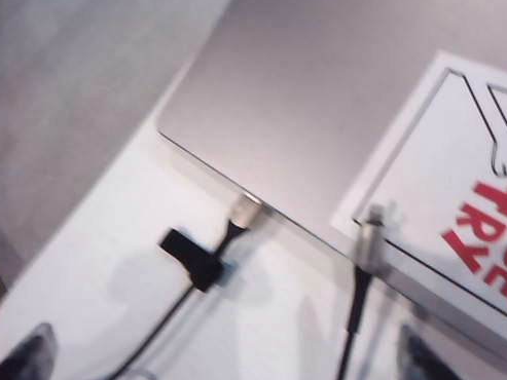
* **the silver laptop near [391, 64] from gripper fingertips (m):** 0.162
